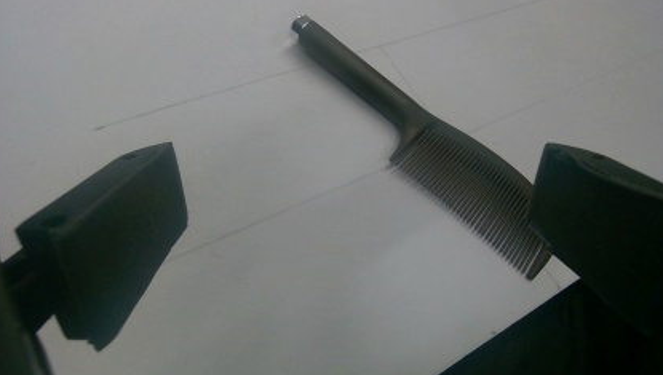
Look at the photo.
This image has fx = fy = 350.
Input: Work out how far the comb located at column 427, row 134 is from the camera's viewpoint. In centimetres, please. Leave out the unit.
Output: 21.9
Input: distance camera pixel column 588, row 214
In centimetres, please. Leave out the unit.
Output: 7.1
Input: Would pixel column 293, row 163 be farther from the viewpoint than pixel column 523, row 61? Reply YES or NO.
Output: NO.
